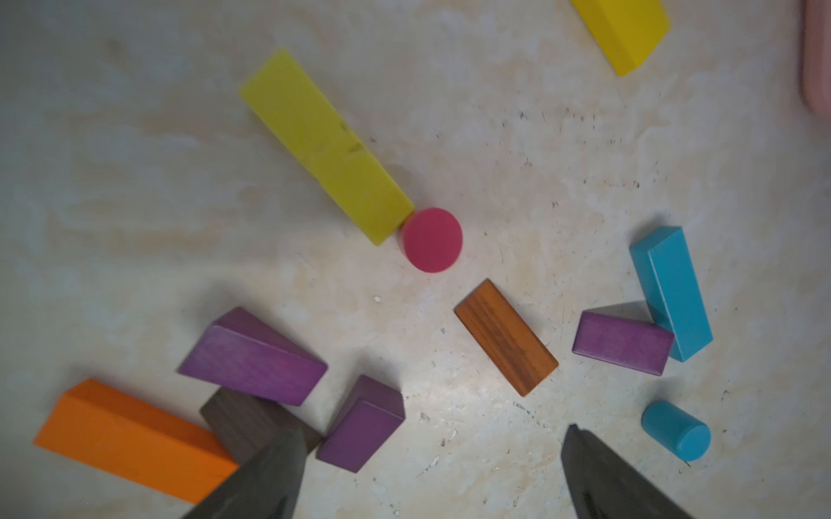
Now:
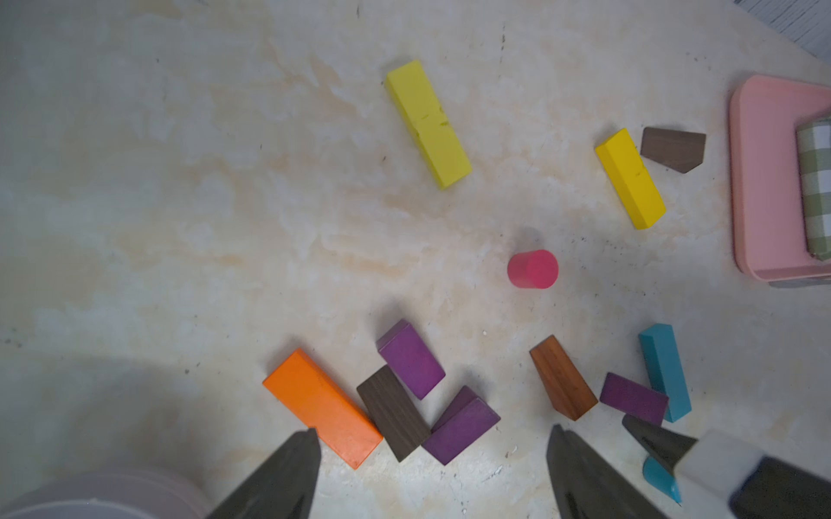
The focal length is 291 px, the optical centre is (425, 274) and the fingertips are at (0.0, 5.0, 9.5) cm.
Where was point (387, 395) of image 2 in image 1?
[239, 415]
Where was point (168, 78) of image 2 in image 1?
out of view
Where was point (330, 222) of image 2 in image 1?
[67, 189]
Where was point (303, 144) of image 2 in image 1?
out of view
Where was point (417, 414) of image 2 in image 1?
[298, 423]
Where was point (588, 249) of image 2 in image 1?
[533, 131]
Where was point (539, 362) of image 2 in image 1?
[468, 323]
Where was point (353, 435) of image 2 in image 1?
[198, 474]
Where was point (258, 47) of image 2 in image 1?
out of view
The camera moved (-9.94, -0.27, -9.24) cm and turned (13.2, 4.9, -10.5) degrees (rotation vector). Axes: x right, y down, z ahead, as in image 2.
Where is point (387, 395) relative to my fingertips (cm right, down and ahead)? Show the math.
In image 1: (239, 415)
Lens distortion: small
Corrected for the turn = (239, 415) rotated by (-13.2, -4.9, 10.5) degrees = (135, 474)
Parallax in x = 135 - 387 = -252 px
Pixels from centre = 135 - 425 = -290 px
Depth = (focal length × move right - pixels from centre × move ahead) / parallax = (291 × (-9.94) - (-290) × (-9.24)) / (-252) = (-2892.54 - 2679.6) / (-252) = -5572.14 / (-252) = 22.1 cm
Right of the camera ≈ -2.9 cm
Down from the camera ≈ 8.6 cm
Offset = (right, down, depth) - fingertips = (-2.9, 8.6, 22.1) - (0.0, 5.0, 9.5) = (-2.9, 3.6, 12.6) cm
Between the fingers? no
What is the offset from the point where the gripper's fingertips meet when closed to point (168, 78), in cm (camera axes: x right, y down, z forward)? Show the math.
In image 1: out of view, so can't triangulate
Depth ≈ 19.3 cm
Right of the camera ≈ -17.1 cm
Down from the camera ≈ -12.3 cm
Offset = (right, down, depth) - fingertips = (-17.1, -12.3, 19.3) - (0.0, 5.0, 9.5) = (-17.1, -17.3, 9.8) cm
Between the fingers? no
